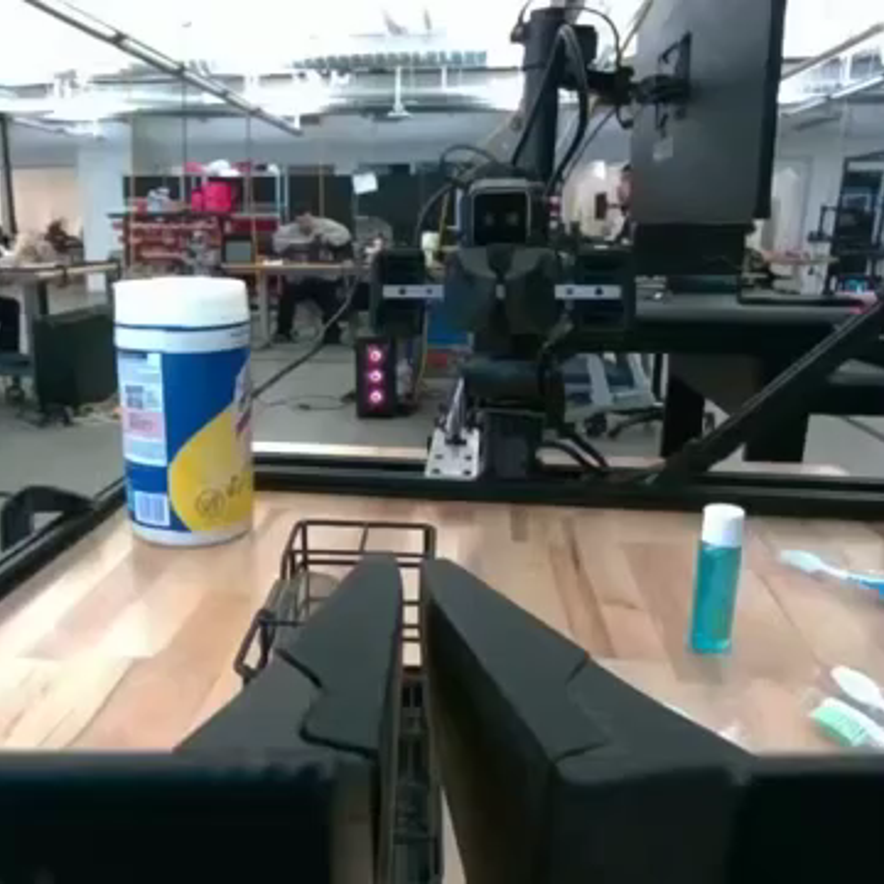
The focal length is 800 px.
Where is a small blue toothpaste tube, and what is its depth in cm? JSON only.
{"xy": [718, 563], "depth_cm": 39.7}
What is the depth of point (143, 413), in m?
0.530
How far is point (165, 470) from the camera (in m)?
0.532
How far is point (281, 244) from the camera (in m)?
4.400
